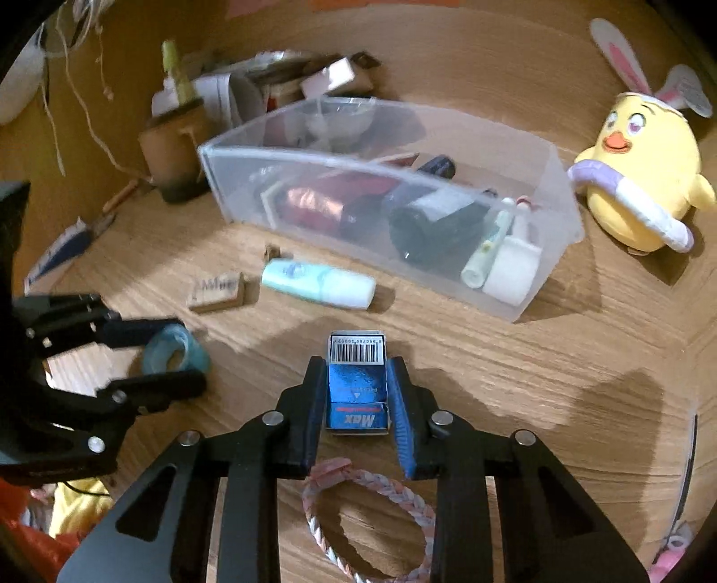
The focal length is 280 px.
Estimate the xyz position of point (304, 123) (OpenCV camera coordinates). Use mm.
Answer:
(-54, -190, 257)

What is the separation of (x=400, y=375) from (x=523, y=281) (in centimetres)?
8.3

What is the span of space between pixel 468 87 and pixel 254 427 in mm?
406

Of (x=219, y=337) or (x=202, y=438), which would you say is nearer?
(x=202, y=438)

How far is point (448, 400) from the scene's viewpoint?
125mm

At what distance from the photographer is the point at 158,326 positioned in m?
0.135

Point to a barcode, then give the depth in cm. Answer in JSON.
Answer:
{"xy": [356, 349], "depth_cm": 12.9}

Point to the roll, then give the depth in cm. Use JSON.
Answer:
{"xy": [175, 354], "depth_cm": 14.8}

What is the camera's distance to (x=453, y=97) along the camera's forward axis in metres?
0.281

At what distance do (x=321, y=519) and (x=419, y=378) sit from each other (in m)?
0.084

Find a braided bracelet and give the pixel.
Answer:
[368, 520]

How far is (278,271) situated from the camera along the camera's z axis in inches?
6.72

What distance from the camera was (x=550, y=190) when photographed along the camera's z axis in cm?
15.6

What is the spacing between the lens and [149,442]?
11.0cm

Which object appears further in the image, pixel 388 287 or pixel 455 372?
pixel 388 287

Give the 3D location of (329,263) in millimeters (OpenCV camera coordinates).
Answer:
(-17, -23, 190)

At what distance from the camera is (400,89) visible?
303 mm

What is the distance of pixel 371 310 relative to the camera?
163mm

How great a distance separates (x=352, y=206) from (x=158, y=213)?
0.279 meters

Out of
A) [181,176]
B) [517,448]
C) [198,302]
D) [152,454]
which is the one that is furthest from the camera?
[181,176]
